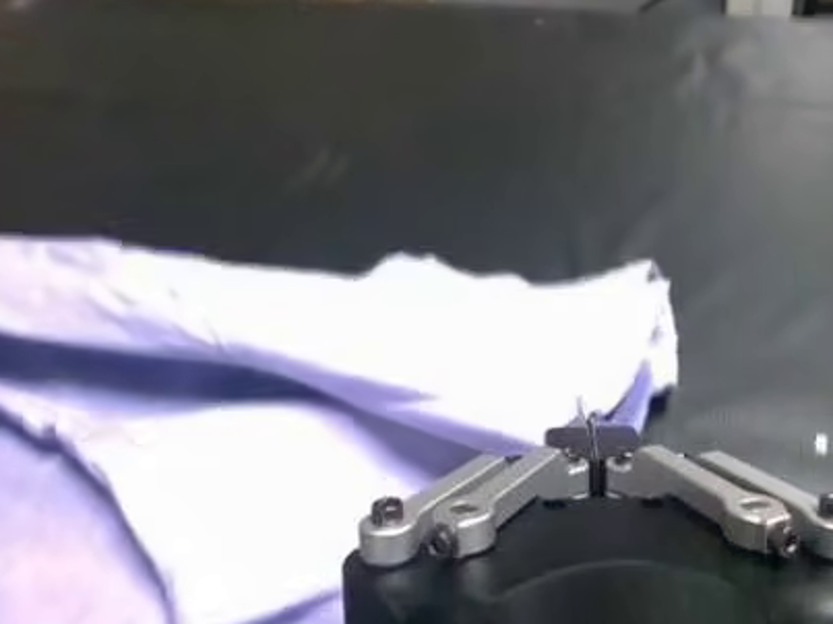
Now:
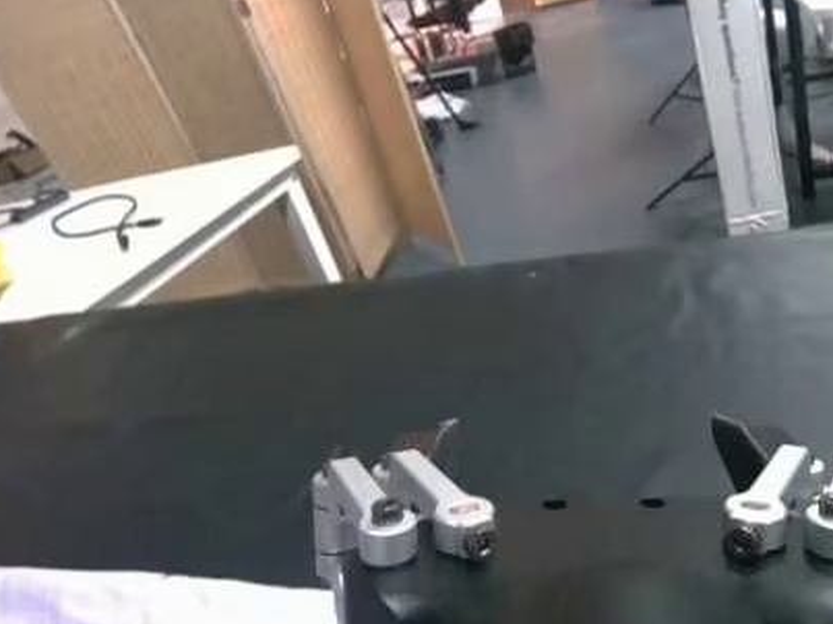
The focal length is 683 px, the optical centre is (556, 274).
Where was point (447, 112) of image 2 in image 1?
out of view
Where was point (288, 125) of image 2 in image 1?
out of view
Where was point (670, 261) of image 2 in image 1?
[685, 30]
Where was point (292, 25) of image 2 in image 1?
out of view
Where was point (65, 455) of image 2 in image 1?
[28, 120]
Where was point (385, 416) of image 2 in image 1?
[376, 129]
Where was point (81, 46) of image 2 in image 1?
out of view
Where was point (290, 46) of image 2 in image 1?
out of view
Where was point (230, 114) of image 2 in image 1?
out of view
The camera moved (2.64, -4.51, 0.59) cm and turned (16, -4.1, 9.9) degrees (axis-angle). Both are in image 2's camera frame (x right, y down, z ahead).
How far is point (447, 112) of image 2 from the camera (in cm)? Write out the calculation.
Same point in image 1: out of view, so can't triangulate
Depth ~ 444.9 cm
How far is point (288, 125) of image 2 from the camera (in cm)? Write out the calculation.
Same point in image 1: out of view, so can't triangulate
Depth ~ 203.8 cm
